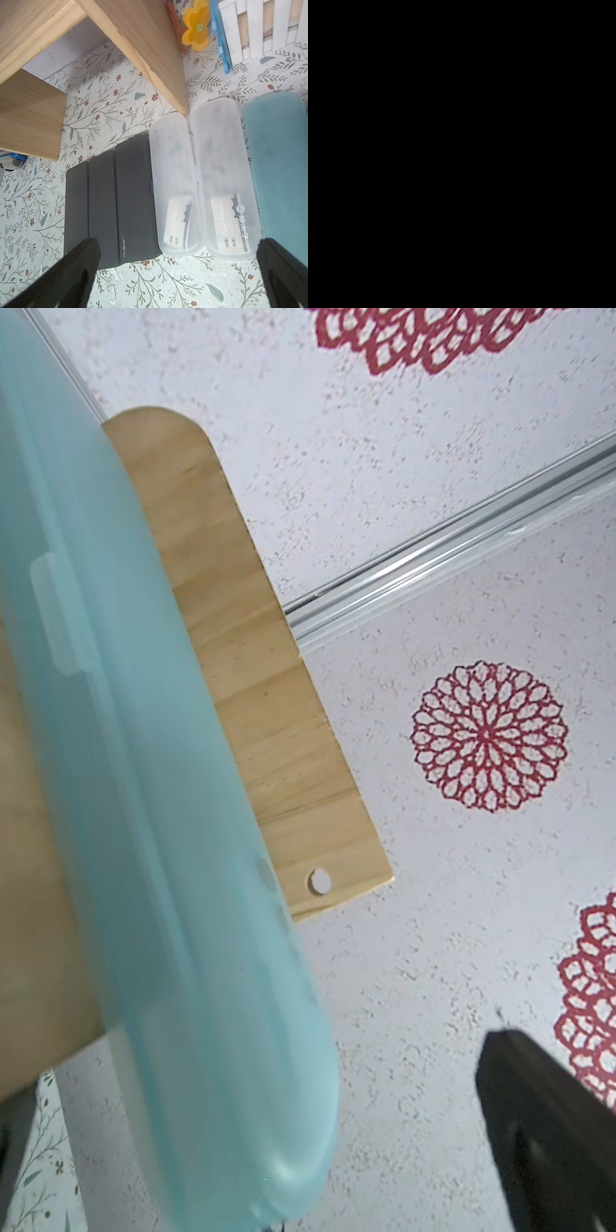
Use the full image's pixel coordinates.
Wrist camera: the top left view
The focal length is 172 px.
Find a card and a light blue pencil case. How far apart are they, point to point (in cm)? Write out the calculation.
Card: at (230, 221), depth ~ 24.4 cm
Light blue pencil case: at (289, 173), depth ~ 22.3 cm
Difference across the image ~ 9.6 cm
Depth difference = 24.4 - 22.3 = 2.1 cm
Total distance = sqrt(difference across the image**2 + depth difference**2) = sqrt(9.6**2 + 2.1**2) = 9.8 cm
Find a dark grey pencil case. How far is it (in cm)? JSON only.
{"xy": [133, 191], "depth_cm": 31.3}
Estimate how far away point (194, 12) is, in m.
0.296
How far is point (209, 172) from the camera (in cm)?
27.4
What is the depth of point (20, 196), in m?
0.504
